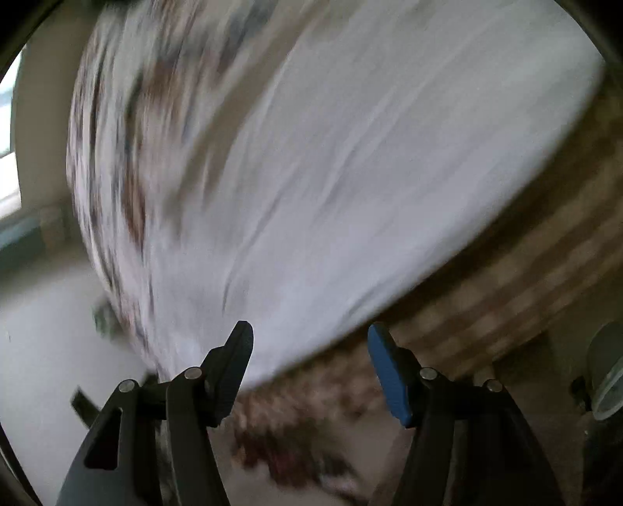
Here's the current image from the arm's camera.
**Question:** Straight-line distance, the pants at (370, 175) to the checked cloth at (506, 296)?
**Answer:** Around 9.4 cm.

**Question:** Guess how far the surface at (440, 215) is from the lens.
**Answer:** Close to 9.6 cm.

**Question:** For the log: distance between the surface at (164, 237) and the surface at (312, 225)?
**Answer:** The distance is about 17.4 cm.

**Question:** Distance from the surface at (246, 185) to the surface at (291, 219)?
**Answer:** Roughly 4.0 cm in a straight line.

